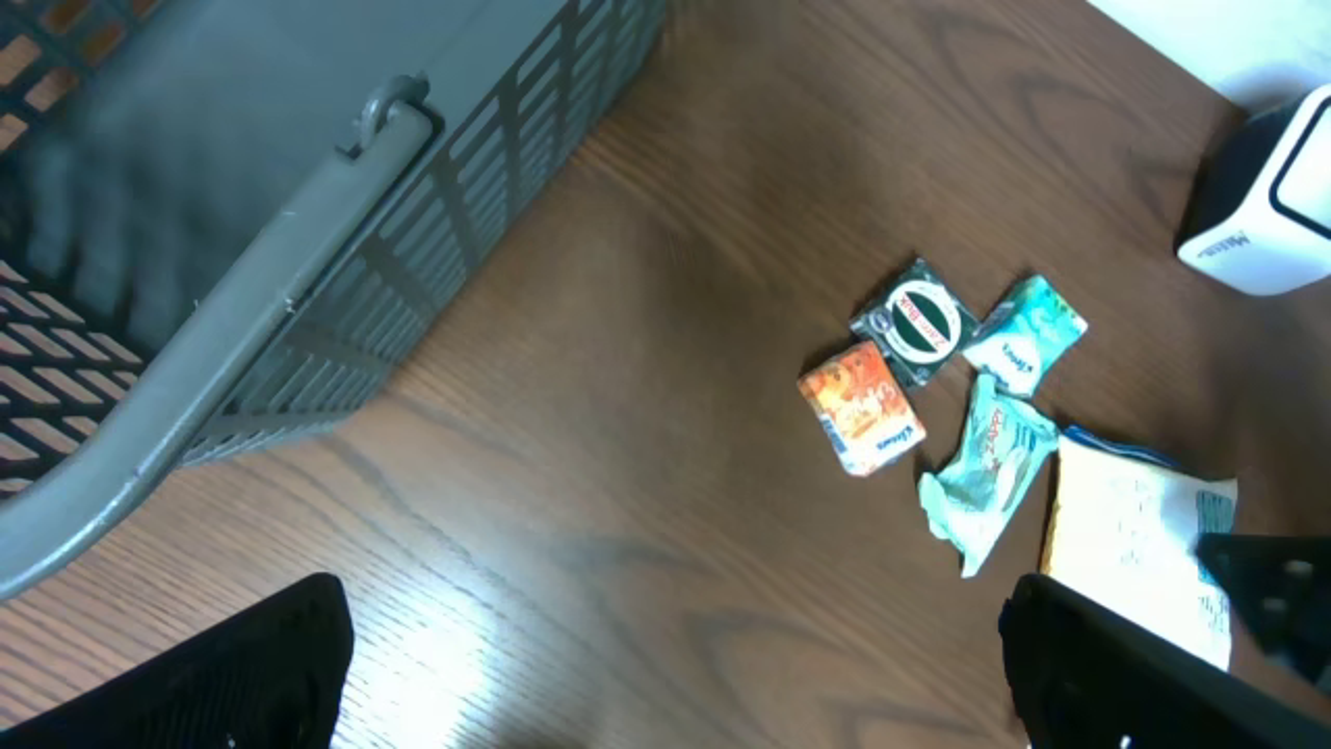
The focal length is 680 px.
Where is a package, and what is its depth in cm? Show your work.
Location: (853, 392)
Opposite edges: (831, 358), (892, 461)
Size in pixels = sqrt((892 - 831)^2 + (461 - 358)^2) = 120 px
Real size: about 7.6 cm
Depth = focal length * real size / size in pixels = 680 * 7.6 / 120 = 43.1 cm
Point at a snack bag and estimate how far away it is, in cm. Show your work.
Location: (1032, 329)
Opposite edges: (994, 374), (1060, 296)
Size in pixels = sqrt((1060 - 994)^2 + (374 - 296)^2) = 102 px
Real size: about 7.1 cm
Depth = focal length * real size / size in pixels = 680 * 7.1 / 102 = 47.3 cm
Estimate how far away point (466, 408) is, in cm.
42.3
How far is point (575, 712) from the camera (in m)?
0.411
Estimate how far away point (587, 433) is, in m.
0.433
